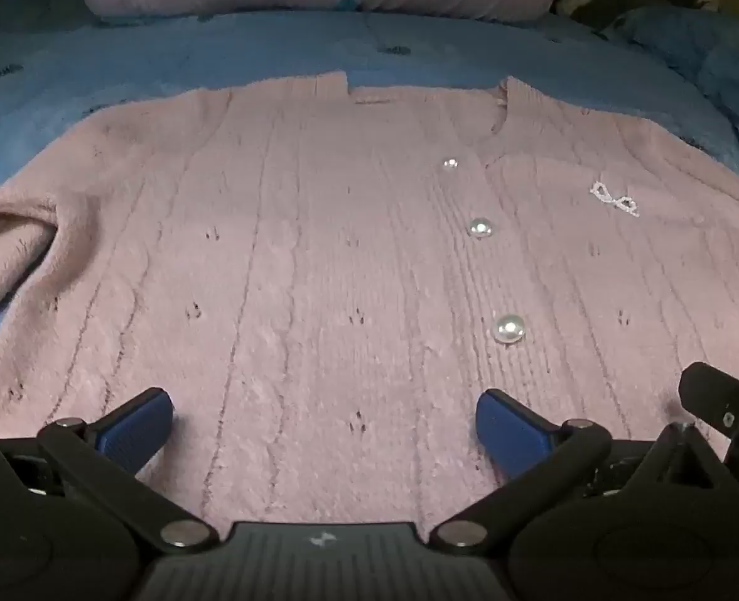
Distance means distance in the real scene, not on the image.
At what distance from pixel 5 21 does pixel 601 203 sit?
134.9 cm

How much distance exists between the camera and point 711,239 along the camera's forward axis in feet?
0.849

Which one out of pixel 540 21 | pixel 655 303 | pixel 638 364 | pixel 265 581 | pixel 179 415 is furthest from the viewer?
pixel 540 21

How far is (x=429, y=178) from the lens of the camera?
28.2 cm

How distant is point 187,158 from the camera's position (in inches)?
11.20

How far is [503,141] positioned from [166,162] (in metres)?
0.241

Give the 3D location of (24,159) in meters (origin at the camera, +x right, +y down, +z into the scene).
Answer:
(-0.273, -0.112, 0.291)

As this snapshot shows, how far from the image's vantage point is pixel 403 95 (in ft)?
1.267

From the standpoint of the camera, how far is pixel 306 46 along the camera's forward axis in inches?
20.89

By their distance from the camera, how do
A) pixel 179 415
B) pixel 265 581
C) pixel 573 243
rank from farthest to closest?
pixel 573 243
pixel 179 415
pixel 265 581

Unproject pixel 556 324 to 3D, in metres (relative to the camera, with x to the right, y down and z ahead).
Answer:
(0.084, 0.011, 0.201)

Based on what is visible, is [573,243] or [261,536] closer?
[261,536]

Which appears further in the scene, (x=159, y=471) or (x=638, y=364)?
(x=638, y=364)

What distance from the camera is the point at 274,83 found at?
0.366 metres

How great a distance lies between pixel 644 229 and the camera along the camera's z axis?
263mm

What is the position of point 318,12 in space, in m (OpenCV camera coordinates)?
(-0.076, -0.474, 0.674)

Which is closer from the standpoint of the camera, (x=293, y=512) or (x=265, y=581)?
(x=265, y=581)

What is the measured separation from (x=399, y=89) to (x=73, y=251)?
309 millimetres

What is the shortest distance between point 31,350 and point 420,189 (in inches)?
8.81

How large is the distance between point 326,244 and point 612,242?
0.541 ft

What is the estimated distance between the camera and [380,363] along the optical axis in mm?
181

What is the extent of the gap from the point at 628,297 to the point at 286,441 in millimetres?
180

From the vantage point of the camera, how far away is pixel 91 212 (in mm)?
226
